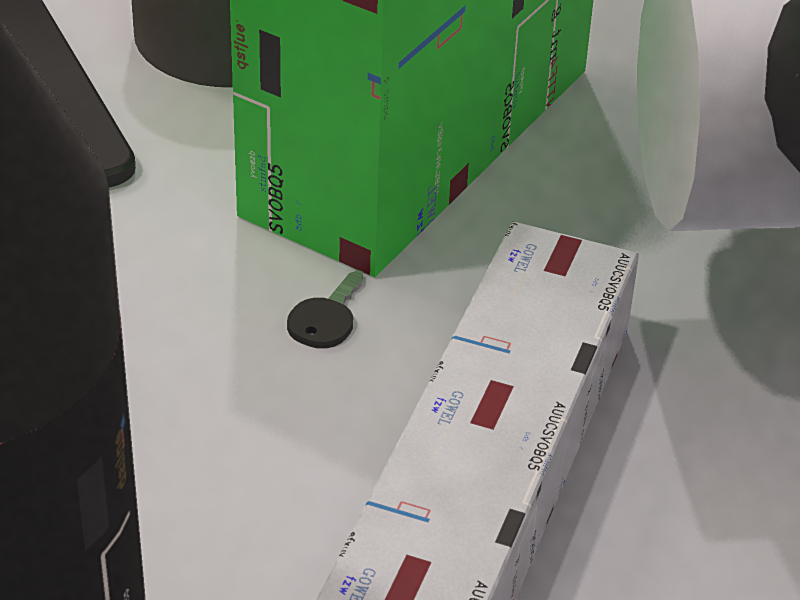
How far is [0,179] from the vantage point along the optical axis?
1.215 feet

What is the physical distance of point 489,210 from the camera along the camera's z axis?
70.1cm

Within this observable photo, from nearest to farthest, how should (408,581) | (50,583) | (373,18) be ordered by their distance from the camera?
(50,583) → (408,581) → (373,18)

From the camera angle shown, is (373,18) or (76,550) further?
(373,18)

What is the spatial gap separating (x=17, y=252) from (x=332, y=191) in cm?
28.7

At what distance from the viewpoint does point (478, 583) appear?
1.710 ft

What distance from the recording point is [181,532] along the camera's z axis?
1.900 ft

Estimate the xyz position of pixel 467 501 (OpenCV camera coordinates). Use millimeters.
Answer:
(19, 57, 544)

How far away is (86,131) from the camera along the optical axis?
0.71 meters

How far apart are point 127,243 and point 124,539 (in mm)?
242

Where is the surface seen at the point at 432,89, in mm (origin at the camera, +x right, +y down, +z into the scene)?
(11, -72, 650)

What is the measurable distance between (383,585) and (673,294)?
19.7 cm

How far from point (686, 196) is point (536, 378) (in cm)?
7.1

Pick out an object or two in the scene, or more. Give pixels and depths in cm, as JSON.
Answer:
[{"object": "key", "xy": [325, 316], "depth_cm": 65.0}]

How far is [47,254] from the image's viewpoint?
380 millimetres

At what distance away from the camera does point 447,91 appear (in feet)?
2.17

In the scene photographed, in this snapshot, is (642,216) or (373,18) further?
(642,216)

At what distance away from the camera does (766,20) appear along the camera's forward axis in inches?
21.88
